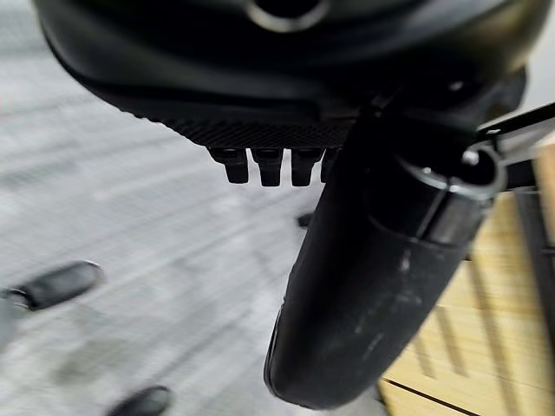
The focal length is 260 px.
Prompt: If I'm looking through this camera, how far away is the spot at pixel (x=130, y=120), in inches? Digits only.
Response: 23.7

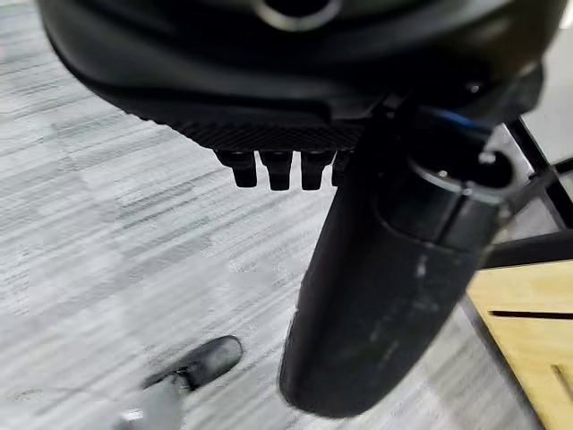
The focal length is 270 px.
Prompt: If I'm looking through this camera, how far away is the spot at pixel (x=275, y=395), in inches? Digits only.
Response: 21.9

